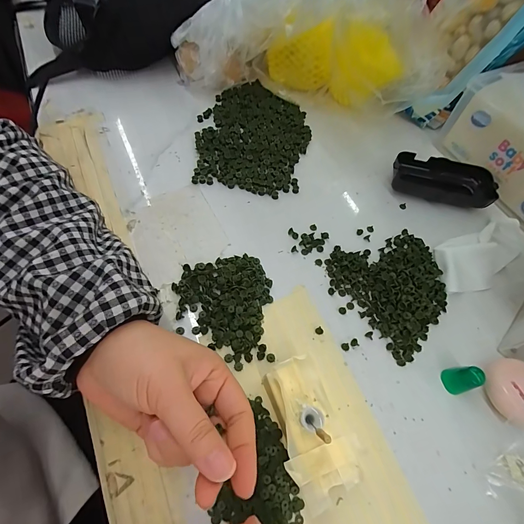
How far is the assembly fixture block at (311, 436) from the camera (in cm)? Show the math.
Endpoints: (276, 364), (337, 505)
Physical span: about 10.8 cm
Span in the image = sqrt((337 - 276)^2 + (505 - 364)^2) = 154 px
Focal length: about 310 px
Distance = focal length * physical span / span in the image = 310 * 10.8 / 154 = 21.7 cm
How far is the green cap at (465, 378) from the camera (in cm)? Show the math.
Endpoints: (442, 384), (485, 375)
Physical span: about 3.5 cm
Span in the image = sqrt((485 - 442)^2 + (384 - 375)^2) = 44 px
Distance = focal length * physical span / span in the image = 310 * 3.5 / 44 = 24.7 cm
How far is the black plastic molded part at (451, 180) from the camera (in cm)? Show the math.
Endpoints: (393, 171), (497, 191)
Physical span: about 12.1 cm
Span in the image = sqrt((497 - 393)^2 + (191 - 171)^2) = 106 px
Distance = focal length * physical span / span in the image = 310 * 12.1 / 106 = 35.4 cm
